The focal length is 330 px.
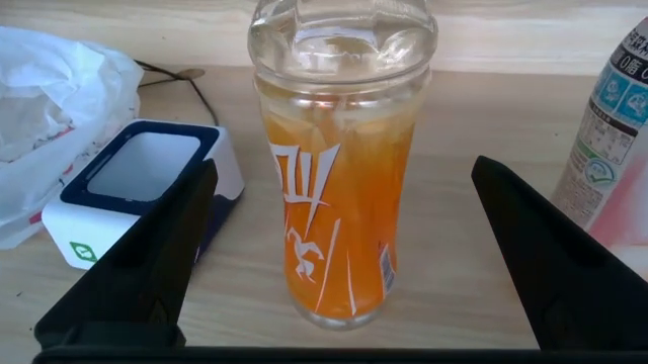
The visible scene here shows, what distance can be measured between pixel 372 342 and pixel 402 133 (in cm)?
14.5

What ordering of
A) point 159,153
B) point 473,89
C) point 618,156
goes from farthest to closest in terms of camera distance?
point 473,89, point 159,153, point 618,156

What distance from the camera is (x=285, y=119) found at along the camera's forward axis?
115 millimetres

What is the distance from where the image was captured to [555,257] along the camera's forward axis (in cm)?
8.3

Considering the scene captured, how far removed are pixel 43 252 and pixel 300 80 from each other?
0.288m

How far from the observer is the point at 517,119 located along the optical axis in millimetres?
389

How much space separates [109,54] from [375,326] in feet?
1.419

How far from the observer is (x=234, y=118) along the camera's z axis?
422 mm

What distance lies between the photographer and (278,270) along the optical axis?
248 mm

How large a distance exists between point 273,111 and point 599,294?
0.101m

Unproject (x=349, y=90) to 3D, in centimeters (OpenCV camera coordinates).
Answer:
(0.9, -2.8, 10.0)

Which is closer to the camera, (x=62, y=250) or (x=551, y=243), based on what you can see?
(x=551, y=243)

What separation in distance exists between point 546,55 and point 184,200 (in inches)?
21.33

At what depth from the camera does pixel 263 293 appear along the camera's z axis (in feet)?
0.772

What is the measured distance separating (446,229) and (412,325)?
0.292ft

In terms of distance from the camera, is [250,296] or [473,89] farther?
[473,89]

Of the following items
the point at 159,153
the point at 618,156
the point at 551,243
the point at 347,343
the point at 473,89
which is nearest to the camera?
the point at 551,243

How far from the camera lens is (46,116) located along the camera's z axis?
427 millimetres

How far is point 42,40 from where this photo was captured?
40.8cm

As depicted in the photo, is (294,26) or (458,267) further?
(458,267)

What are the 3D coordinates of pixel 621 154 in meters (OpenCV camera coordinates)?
(0.123, -0.012, 0.135)

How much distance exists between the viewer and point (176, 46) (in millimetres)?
559

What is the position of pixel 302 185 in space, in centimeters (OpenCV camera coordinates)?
(-0.7, 0.1, 13.4)
